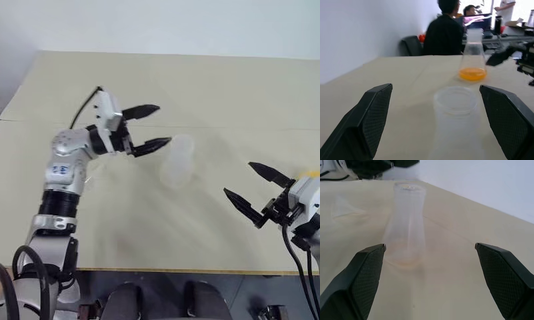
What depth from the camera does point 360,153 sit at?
0.194 ft

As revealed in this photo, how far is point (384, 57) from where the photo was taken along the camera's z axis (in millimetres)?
865

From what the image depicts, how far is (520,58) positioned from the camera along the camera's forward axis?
23.5 cm

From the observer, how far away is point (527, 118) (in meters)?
0.059

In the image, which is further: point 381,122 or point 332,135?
point 381,122

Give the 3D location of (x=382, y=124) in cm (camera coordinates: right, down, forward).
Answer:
(-2.7, 2.7, 7.9)

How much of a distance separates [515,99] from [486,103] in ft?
0.074

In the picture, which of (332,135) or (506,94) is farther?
(506,94)

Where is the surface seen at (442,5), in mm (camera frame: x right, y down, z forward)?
(112, -556, 960)

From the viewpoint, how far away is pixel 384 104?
0.269 feet

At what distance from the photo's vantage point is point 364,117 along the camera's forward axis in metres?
0.059

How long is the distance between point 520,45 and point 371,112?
275 mm

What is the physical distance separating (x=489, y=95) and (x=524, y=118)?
3.0cm

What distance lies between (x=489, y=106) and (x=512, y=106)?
0.91 inches

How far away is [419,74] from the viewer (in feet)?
1.808

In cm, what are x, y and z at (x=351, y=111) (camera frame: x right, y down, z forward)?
(-3.6, 1.5, 6.2)

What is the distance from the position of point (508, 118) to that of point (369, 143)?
2.78 inches

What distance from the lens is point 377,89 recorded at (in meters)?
0.080

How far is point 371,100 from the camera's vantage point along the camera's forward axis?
0.221 ft
